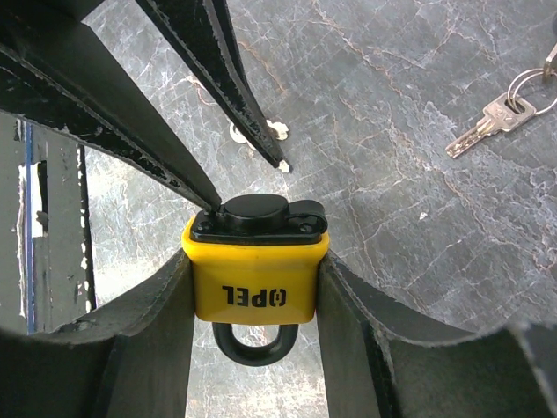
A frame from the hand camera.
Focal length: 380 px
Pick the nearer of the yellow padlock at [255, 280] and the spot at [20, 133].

the yellow padlock at [255, 280]

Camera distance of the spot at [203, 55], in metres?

0.093 metres

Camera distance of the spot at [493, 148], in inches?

7.4 inches

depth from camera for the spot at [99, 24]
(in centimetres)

33.4 centimetres

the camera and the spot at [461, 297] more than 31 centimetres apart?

no

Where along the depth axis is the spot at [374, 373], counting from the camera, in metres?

0.069 metres

